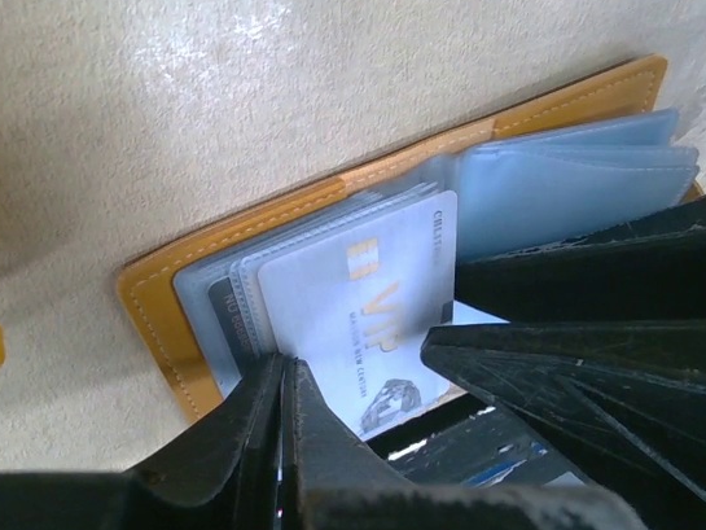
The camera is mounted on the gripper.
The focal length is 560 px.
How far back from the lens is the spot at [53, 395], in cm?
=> 13.1 cm.
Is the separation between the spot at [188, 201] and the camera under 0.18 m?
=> Yes.
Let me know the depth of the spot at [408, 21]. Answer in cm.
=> 12.1 cm.
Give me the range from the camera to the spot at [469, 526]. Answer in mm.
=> 32 mm.
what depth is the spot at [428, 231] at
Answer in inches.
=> 5.8 in.
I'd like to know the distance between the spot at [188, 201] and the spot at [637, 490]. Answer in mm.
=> 134 mm.
